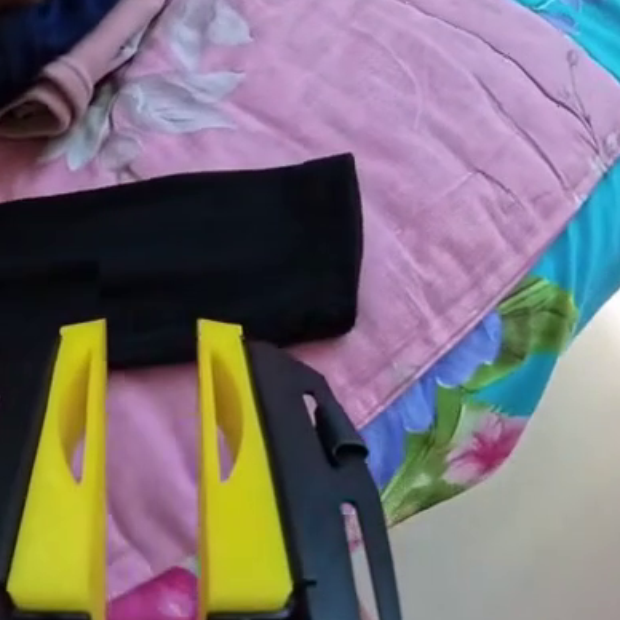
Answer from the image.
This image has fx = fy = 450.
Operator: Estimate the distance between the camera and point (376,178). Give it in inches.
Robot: Point (376,178) lies at roughly 10.8 in from the camera.
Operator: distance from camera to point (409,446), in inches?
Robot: The picture puts point (409,446) at a depth of 10.1 in.
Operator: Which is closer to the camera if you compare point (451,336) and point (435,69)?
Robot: Of point (451,336) and point (435,69), the lower depth value goes to point (451,336).
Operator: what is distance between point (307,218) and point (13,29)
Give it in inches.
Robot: Going straight from point (307,218) to point (13,29) covers 8.9 in.
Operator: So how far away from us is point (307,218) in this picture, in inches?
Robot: Along the camera's viewing axis, point (307,218) is 10.5 in out.
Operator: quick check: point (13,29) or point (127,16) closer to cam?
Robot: Of point (13,29) and point (127,16), the shallower in depth is point (13,29).
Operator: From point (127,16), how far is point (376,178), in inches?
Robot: The distance of point (127,16) from point (376,178) is about 9.2 in.
